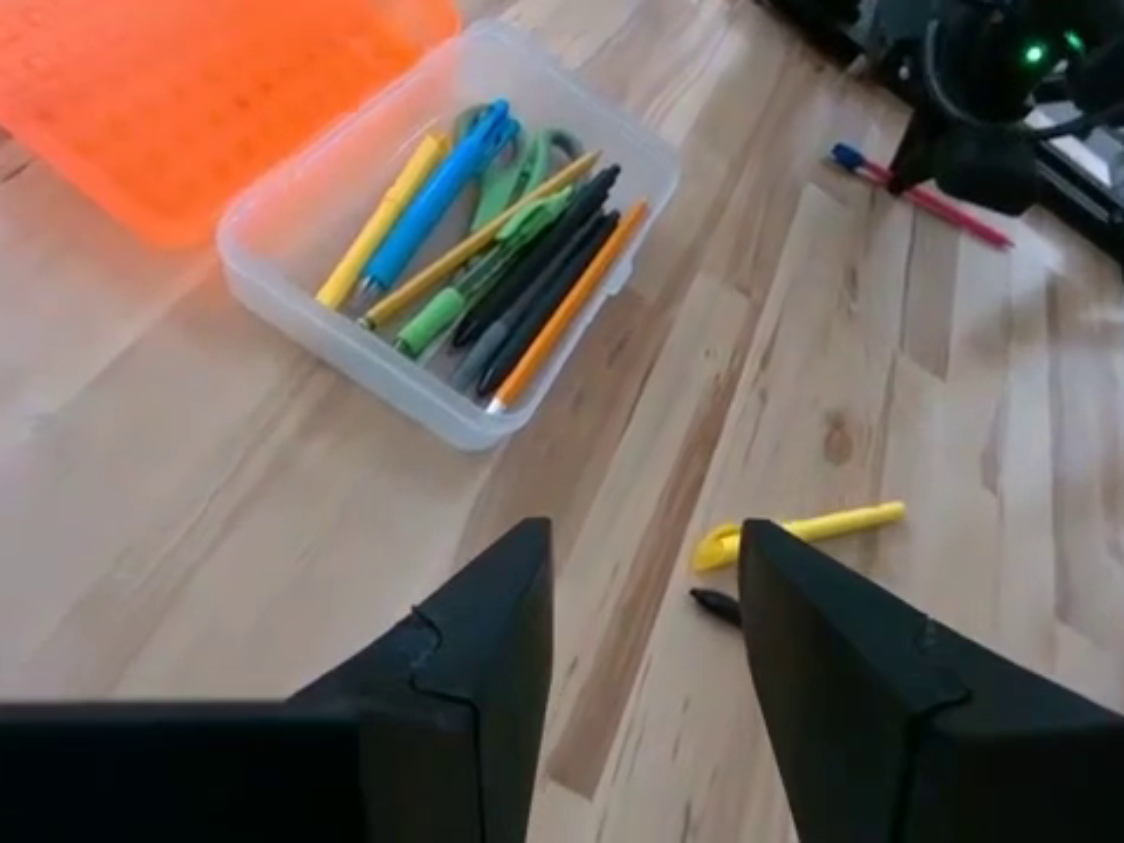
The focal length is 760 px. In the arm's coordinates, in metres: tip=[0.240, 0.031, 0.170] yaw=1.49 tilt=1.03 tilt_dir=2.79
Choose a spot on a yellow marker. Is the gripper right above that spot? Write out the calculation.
Yellow marker: pixel (715, 551)
Going straight down, the gripper lands at: (397, 780)
Error right in the picture ≈ 0.121 m
Error up in the picture ≈ 0.099 m
Picture right, in the arm's axes = (cos(yaw), sin(yaw)) = (cos(1.49), sin(1.49)) = (0.081, 0.997)
Picture up, in the arm's axes = (-sin(yaw), cos(yaw)) = (-0.997, 0.081)
Move = error right × picture right + error up × picture up = 0.121 × (0.081, 0.997) + 0.099 × (-0.997, 0.081) = (-0.089, 0.129) m
New position = tip + move = (0.240, 0.031) + (-0.089, 0.129) = (0.151, 0.160) m
Length of the move = √((-0.089)² + 0.129²) = 0.157 m
Lined up (within 0.02 m)? 0.157 ≥ 0.02, so no
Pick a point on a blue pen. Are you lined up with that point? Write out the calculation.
Blue pen: pixel (492, 132)
Going straight down, the gripper lands at: (397, 780)
Error right in the picture ≈ -0.005 m, ignoring height (the point only appears right of the landing spot because of the viewpoint)
Error up in the picture ≈ 0.285 m
Picture right, in the arm's axes = (cos(yaw), sin(yaw)) = (cos(1.49), sin(1.49)) = (0.081, 0.997)
Picture up, in the arm's axes = (-sin(yaw), cos(yaw)) = (-0.997, 0.081)
Move = error right × picture right + error up × picture up = -0.005 × (0.081, 0.997) + 0.285 × (-0.997, 0.081) = (-0.285, 0.018) m
New position = tip + move = (0.240, 0.031) + (-0.285, 0.018) = (-0.045, 0.049) m
Length of the move = √((-0.285)² + 0.018²) = 0.286 m
Lined up (within 0.02 m)? 0.286 ≥ 0.02, so no
